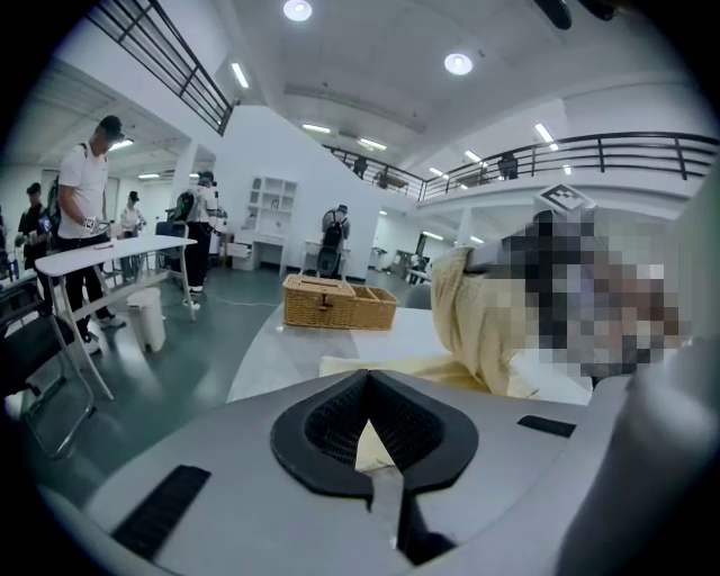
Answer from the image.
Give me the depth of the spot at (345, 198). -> It's about 352 cm away.
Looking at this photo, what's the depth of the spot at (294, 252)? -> Estimated at 349 cm.
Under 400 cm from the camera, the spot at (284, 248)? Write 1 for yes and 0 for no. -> 1
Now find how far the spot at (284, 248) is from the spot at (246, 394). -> Around 329 cm.
